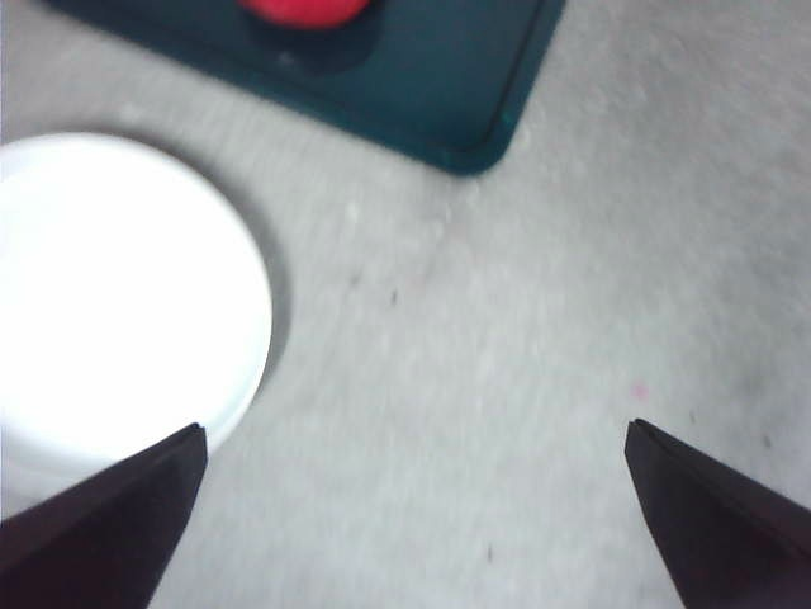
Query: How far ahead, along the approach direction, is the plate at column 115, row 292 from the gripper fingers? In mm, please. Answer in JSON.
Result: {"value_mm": 184}
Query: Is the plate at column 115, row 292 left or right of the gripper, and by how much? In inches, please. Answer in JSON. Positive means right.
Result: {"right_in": -6.3}
